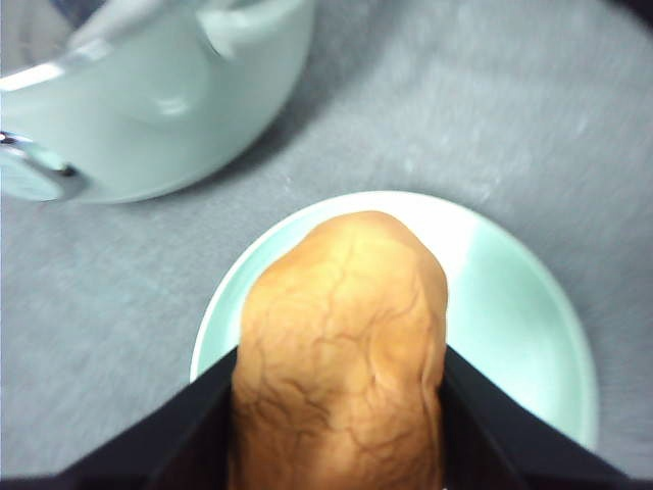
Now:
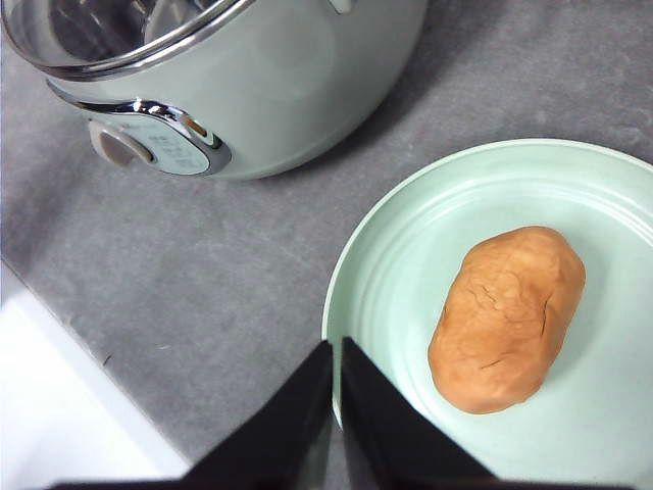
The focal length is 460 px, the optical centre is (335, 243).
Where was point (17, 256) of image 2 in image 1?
out of view
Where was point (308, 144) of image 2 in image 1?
[180, 174]
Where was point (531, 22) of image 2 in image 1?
[404, 71]
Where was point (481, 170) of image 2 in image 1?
hidden
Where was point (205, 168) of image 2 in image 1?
[54, 196]
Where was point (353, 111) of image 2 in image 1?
[230, 144]
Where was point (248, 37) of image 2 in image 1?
[112, 70]
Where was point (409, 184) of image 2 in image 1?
[286, 225]
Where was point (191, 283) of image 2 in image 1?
[34, 315]
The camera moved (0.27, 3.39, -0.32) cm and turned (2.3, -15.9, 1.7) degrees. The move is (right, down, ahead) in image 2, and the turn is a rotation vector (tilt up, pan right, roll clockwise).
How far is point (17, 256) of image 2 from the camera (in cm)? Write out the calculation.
Same point in image 1: out of view, so can't triangulate
Depth ≈ 42.0 cm
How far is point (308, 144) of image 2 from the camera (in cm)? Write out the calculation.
Same point in image 1: (180, 174)
Lens distortion: small
With the camera's turn undone = (180, 174) rotated by (-2.3, 15.9, -1.7) degrees = (312, 198)
Shift in y = 198 - 144 = 54 px
Pixels from centre = 198 - 243 = -45 px
Depth = (focal length · move down - pixels from centre · move ahead) / shift = (460 · 3.39 - (-45) · (-0.32)) / 54 = (1559.4 - 14.4) / 54 = 1545 / 54 = 28.6 cm
